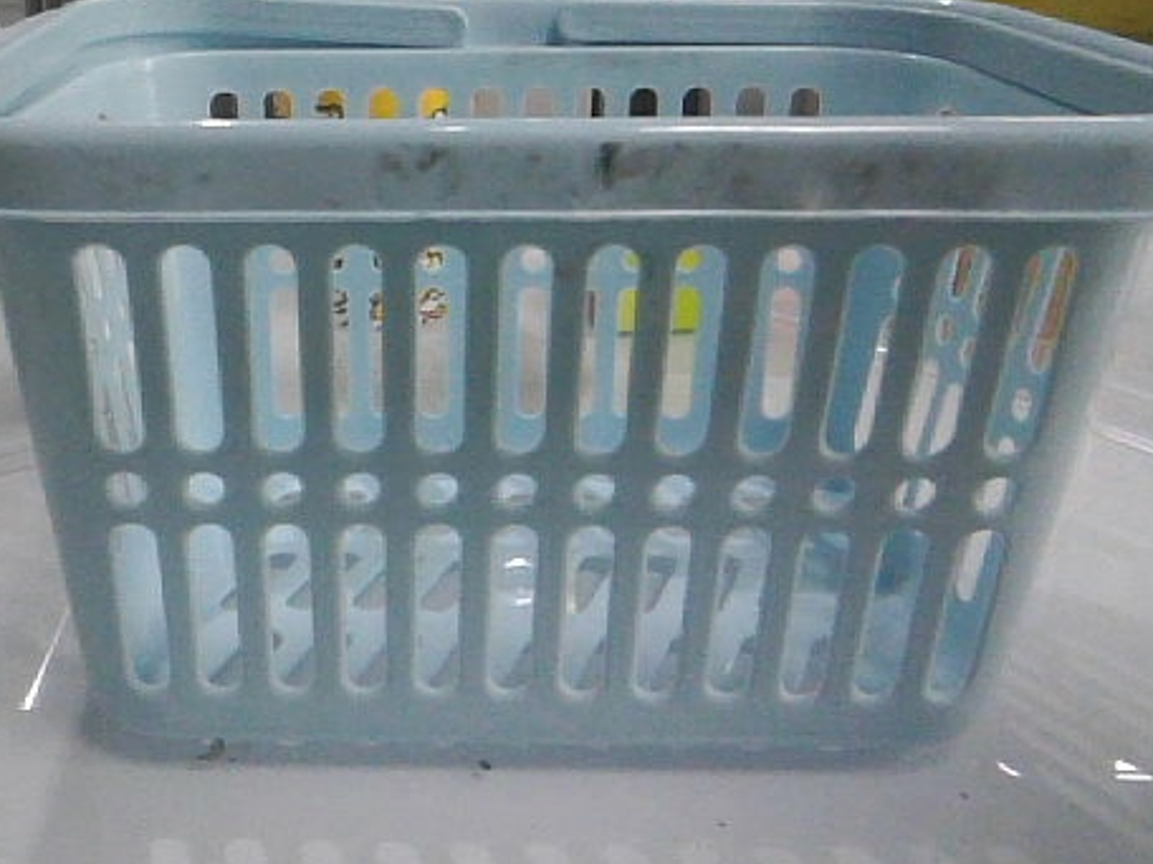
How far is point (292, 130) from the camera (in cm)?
24.5
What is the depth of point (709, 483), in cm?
29.9
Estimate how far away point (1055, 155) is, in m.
0.244
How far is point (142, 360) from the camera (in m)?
0.288
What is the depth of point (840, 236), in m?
0.271
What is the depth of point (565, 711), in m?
0.333
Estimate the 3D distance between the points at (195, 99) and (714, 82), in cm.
18.8
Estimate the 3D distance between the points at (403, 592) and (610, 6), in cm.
24.3
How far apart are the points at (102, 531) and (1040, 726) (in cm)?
27.1
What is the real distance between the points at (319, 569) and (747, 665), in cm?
11.5
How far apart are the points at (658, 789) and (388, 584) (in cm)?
9.7
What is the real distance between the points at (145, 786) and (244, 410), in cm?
11.8
